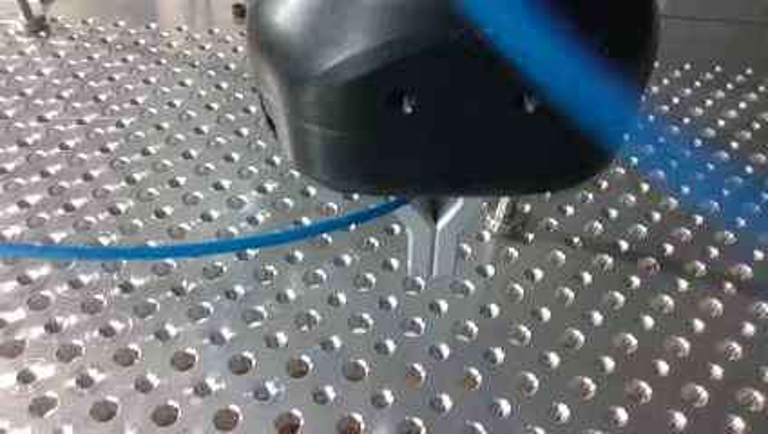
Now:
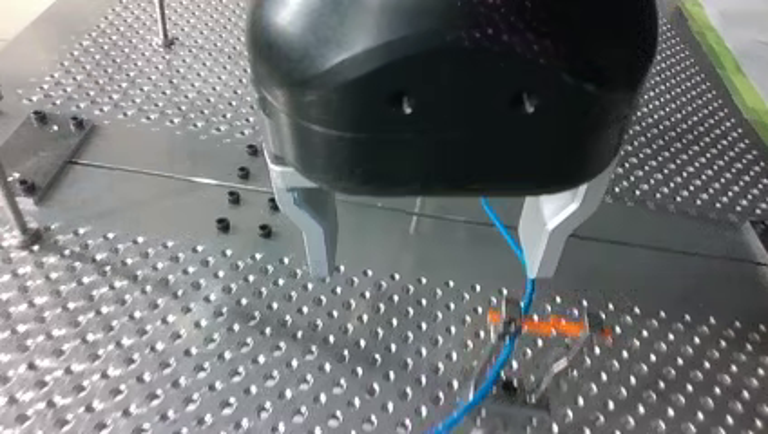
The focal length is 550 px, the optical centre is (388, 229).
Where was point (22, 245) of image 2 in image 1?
[29, 31]
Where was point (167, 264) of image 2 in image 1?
[182, 42]
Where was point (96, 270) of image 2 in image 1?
[107, 47]
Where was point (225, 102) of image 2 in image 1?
out of view
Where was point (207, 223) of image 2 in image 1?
[223, 11]
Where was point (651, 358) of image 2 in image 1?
[739, 107]
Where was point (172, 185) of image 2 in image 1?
out of view
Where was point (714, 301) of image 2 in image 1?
out of view
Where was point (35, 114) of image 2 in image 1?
out of view
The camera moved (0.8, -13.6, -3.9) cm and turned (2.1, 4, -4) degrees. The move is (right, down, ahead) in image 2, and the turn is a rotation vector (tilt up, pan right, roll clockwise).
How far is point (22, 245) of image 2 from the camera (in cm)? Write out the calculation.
Match in image 1: (29, 31)
Lens distortion: small
With the camera's turn undone = (29, 31) rotated by (-2.1, -4, 4) degrees = (-8, 18)
Parallax in y = 18 − 245 = -227 px
Pixels from centre = 18 − 229 = -211 px
Depth = (focal length × move down − pixels from centre × move ahead) ÷ parallax = (550 × (-13.6) − (-211) × (-3.9)) ÷ (-227) = (-7480 − 822.9) ÷ (-227) = -8302.9 ÷ (-227) = 36.6 cm
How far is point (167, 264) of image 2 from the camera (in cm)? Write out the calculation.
Match in image 1: (182, 42)
Lens distortion: small
With the camera's turn undone = (182, 42) rotated by (-2.1, -4, 4) degrees = (153, 44)
Parallax in y = 44 − 264 = -220 px
Pixels from centre = 44 − 229 = -185 px
Depth = (focal length × move down − pixels from centre × move ahead) ÷ parallax = (550 × (-13.6) − (-185) × (-3.9)) ÷ (-220) = (-7480 − 721.5) ÷ (-220) = -8201.5 ÷ (-220) = 37.3 cm
